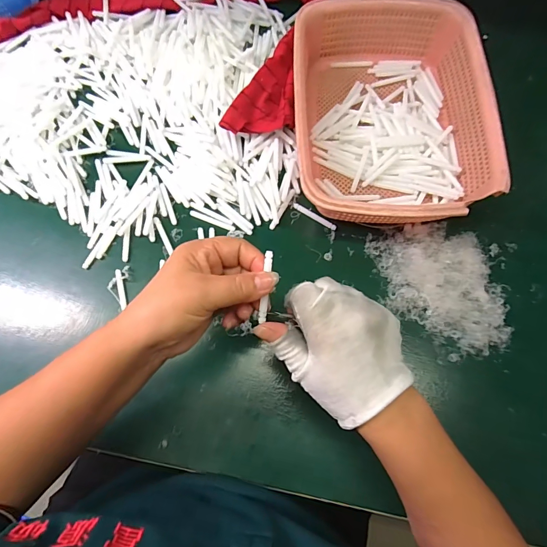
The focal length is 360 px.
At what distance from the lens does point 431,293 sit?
38.8 cm

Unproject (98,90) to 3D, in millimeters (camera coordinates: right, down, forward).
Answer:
(-238, -248, 501)

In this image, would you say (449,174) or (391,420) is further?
(449,174)

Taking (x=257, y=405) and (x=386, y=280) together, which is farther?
(x=386, y=280)

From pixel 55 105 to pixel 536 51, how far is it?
26.84 inches

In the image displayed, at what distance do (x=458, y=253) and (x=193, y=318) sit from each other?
11.92 inches

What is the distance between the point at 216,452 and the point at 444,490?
21.0cm

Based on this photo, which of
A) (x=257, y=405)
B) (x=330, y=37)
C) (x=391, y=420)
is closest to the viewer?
(x=391, y=420)

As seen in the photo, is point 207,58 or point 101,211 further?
point 207,58

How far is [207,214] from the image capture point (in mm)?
444

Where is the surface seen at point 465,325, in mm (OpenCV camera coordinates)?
(208, 57, 385)

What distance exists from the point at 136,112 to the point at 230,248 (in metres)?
0.310

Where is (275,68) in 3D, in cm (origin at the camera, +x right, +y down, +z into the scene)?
(0.3, -26.3, 47.3)

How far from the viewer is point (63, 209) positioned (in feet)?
1.467

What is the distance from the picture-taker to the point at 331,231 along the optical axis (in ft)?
1.422

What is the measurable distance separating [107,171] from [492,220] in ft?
1.583

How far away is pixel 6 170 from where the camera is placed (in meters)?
0.461

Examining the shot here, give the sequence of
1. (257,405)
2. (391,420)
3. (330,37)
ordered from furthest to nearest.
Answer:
(330,37) > (257,405) > (391,420)

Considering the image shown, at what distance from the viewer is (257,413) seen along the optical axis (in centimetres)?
36.9

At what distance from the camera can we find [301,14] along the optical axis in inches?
17.27

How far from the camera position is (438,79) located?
48.6cm

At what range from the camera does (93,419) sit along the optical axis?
289mm

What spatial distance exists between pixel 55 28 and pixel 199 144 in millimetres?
283
